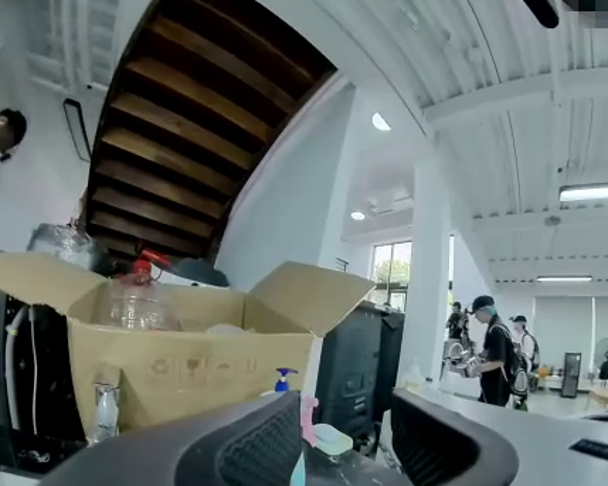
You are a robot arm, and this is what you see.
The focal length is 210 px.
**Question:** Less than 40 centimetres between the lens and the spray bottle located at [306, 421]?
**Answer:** yes

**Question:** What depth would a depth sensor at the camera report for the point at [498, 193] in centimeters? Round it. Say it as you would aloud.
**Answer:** one hundred ninety-four centimetres

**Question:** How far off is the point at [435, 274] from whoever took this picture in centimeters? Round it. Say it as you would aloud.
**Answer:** one hundred twenty-four centimetres

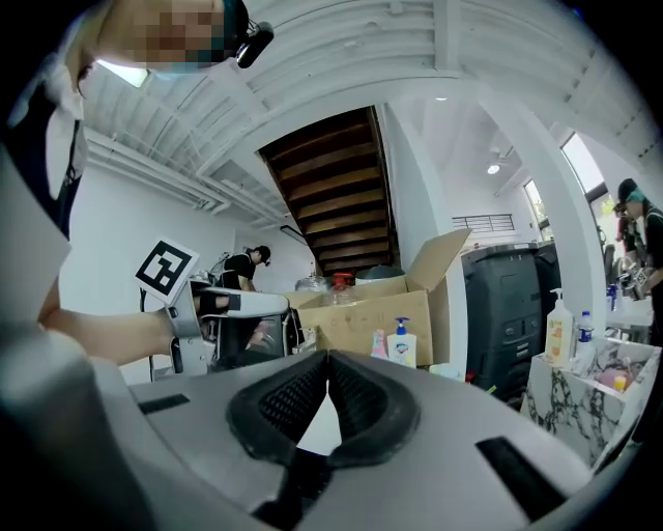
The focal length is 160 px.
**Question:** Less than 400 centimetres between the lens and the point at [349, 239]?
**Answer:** yes

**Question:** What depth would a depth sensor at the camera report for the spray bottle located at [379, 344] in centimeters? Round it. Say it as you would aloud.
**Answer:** thirty-four centimetres

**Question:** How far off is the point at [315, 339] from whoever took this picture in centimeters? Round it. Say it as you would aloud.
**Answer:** fifty-eight centimetres

